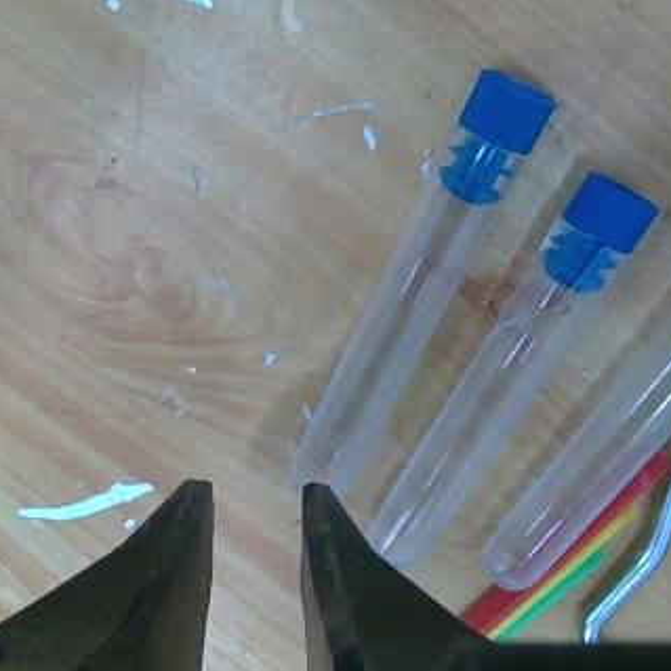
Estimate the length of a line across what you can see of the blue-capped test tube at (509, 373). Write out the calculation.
Actual size ≈ 1.4 cm
Endpoints: (476, 353), (539, 392)
Apparent size = √((539 - 476)² + (392 - 353)²) = 74 px
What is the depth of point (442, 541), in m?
0.171
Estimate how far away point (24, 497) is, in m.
0.185
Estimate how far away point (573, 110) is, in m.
0.132
